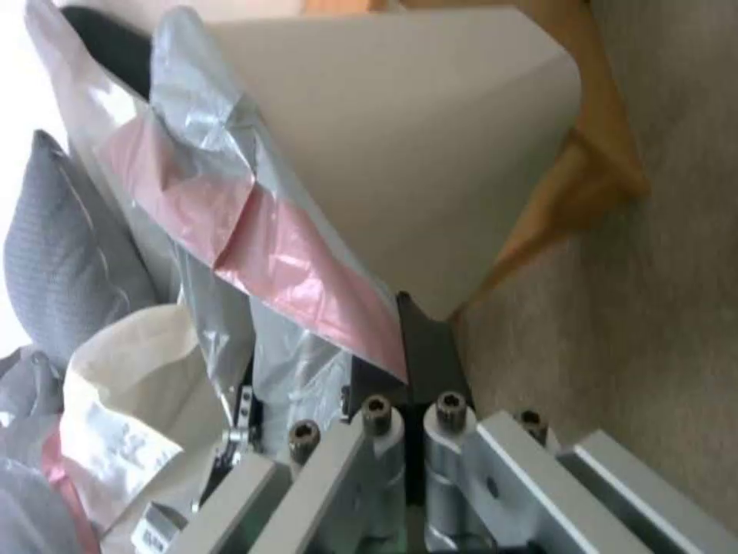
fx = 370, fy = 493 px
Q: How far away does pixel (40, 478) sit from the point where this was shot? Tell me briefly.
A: The camera sees pixel (40, 478) at a depth of 41.5 centimeters.
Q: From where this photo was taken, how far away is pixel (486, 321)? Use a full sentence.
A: Seen from the camera, pixel (486, 321) lies at a depth of 71.6 centimeters.
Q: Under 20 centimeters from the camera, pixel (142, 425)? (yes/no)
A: No
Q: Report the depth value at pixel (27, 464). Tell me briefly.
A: The distance between the lens and pixel (27, 464) is 41.9 centimeters.
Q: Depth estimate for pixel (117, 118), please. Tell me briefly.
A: The distance between the lens and pixel (117, 118) is 67.9 centimeters.
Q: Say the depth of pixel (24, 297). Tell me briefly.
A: In camera coordinates, pixel (24, 297) has a depth of 63.3 centimeters.
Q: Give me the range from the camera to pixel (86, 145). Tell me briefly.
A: From the lens, pixel (86, 145) is about 66.5 centimeters away.
